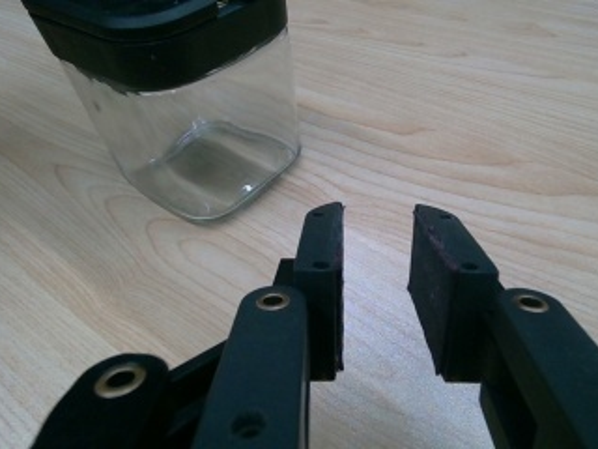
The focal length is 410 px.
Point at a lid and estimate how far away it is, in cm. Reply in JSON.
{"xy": [148, 43], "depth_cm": 11.6}
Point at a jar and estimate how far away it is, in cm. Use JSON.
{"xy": [178, 66], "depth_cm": 12.3}
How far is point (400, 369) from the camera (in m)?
0.132
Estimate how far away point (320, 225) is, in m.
0.093
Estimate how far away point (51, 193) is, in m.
0.197
